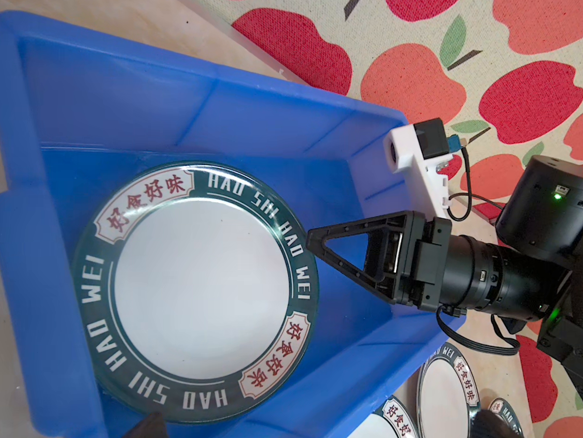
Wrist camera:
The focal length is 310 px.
Drag the round white dark-rimmed plate at x=195, y=275 horizontally toward the nearest side edge of the frame. Which of its sides is at the back, right or left?
Answer: right
Hooking the blue bin at x=104, y=105 and towing it leftward across the picture would take it which way, away from the centre or toward the centre?
Answer: away from the centre
